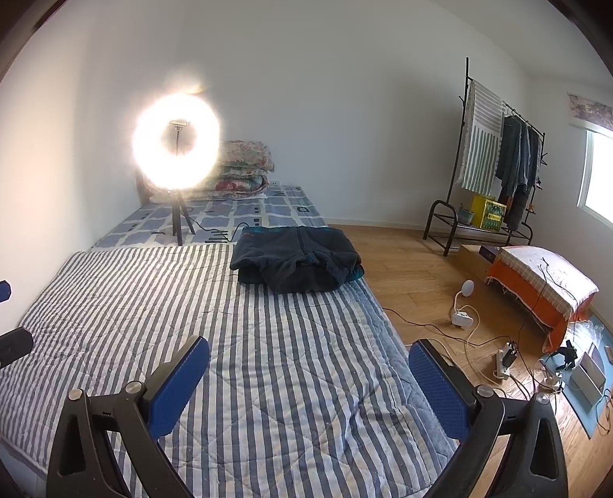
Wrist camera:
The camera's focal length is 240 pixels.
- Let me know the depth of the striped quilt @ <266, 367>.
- about 0.359 m
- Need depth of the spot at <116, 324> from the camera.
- about 0.373 m
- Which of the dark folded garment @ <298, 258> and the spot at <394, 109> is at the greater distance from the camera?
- the spot at <394, 109>
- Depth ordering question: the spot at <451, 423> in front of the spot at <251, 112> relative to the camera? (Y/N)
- Y
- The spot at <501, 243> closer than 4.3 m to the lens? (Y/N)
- Y
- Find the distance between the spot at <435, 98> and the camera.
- about 1.545 m
